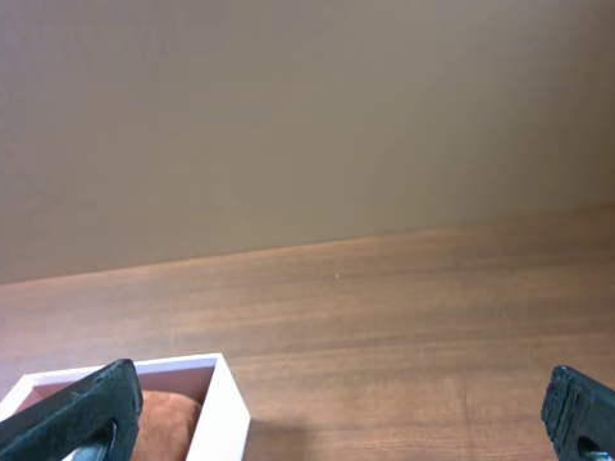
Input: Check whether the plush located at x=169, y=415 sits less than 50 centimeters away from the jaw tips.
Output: yes
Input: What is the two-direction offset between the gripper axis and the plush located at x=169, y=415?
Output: 14.3 centimeters to the left, 19.8 centimeters down
